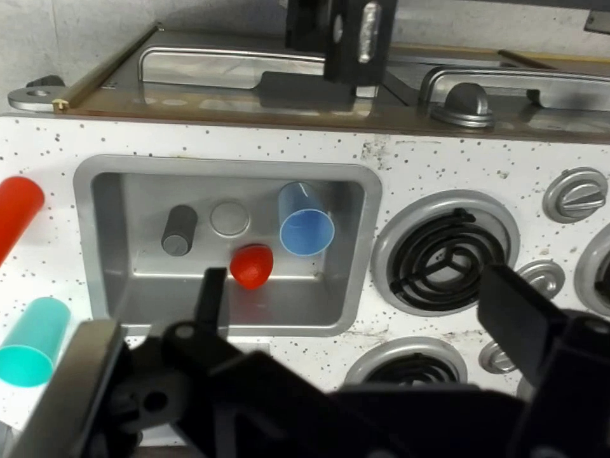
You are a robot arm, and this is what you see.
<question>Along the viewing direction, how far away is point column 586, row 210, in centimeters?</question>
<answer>42.1 cm</answer>
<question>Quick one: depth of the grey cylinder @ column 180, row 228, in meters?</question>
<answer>0.410 m</answer>
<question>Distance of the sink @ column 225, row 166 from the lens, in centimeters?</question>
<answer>36.1 cm</answer>
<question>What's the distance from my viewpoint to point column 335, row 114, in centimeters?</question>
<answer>40.9 cm</answer>
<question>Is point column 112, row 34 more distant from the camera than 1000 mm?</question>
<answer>no</answer>
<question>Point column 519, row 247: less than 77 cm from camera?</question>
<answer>yes</answer>
